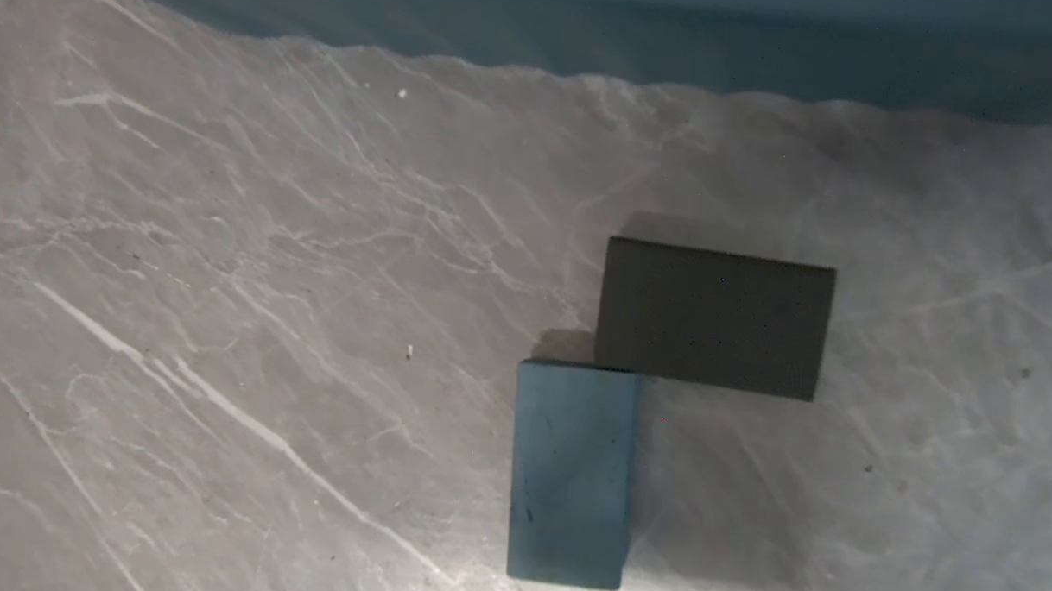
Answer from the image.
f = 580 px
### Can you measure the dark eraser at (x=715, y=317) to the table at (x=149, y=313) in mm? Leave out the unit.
133

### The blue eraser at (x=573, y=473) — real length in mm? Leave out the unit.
44

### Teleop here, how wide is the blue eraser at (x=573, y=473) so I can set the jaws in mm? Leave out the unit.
25

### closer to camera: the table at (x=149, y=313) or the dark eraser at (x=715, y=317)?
dark eraser

